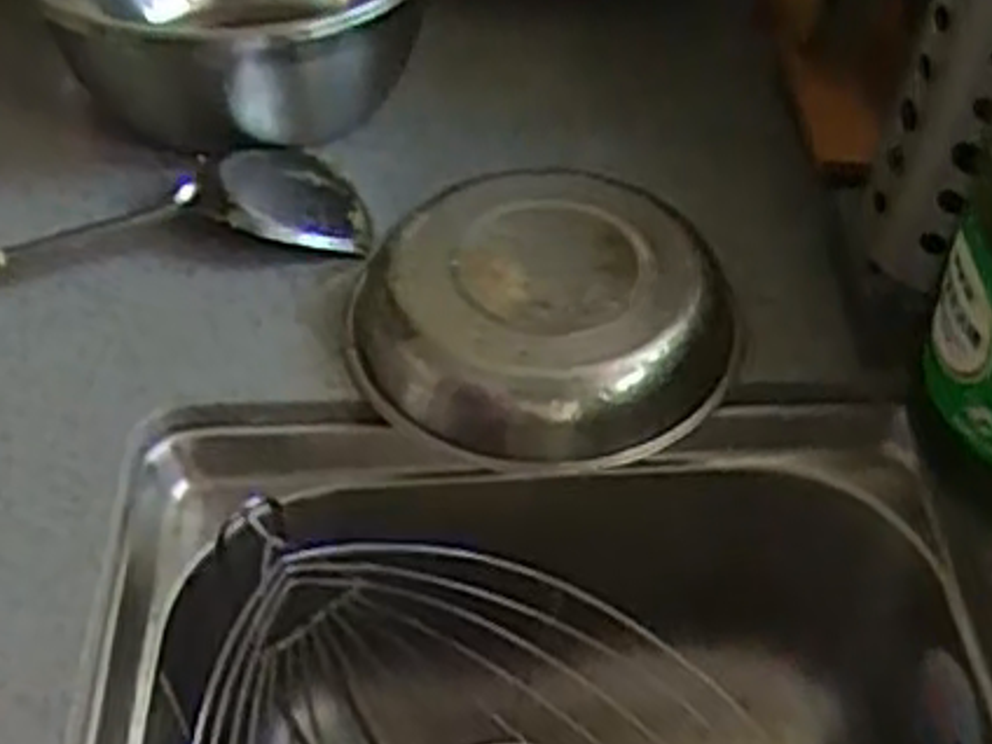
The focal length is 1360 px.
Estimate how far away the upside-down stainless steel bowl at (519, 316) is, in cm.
70.7
